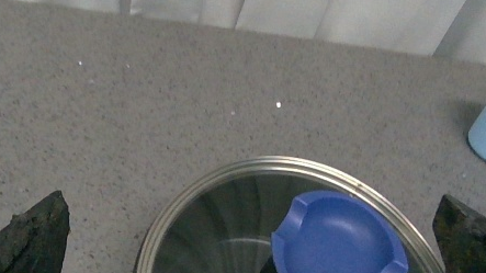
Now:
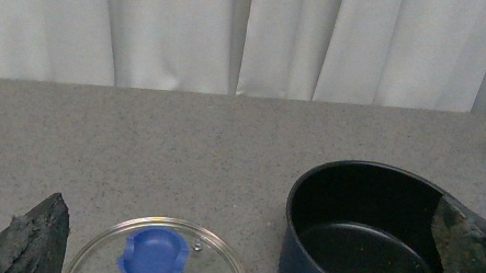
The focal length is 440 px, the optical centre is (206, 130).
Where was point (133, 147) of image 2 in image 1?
out of view
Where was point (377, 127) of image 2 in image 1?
[316, 75]
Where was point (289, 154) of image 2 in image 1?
[188, 114]
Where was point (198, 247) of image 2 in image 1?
out of view
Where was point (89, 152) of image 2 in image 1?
out of view
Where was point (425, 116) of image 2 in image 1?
[377, 60]
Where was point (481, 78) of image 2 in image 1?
[454, 14]
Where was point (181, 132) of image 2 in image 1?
[35, 73]
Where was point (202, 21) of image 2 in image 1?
out of view
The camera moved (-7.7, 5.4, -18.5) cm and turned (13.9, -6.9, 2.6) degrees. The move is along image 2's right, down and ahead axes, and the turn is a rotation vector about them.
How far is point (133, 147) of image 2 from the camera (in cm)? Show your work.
In image 1: out of view, so can't triangulate
Depth ~ 58.4 cm
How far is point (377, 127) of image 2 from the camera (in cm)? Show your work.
In image 1: (316, 75)
Lens distortion: small
With the camera's turn undone = (316, 75) rotated by (-13.9, 6.9, -2.6) degrees = (374, 176)
Shift in y = 176 - 127 = 49 px
Pixels from centre = 176 - 130 = 46 px
Depth = (focal length * move down - pixels from centre * move ahead) / shift = (440 * 5.4 - 46 * (-18.5)) / 49 = (2376 - (-851)) / 49 = 3227 / 49 = 65.9 cm
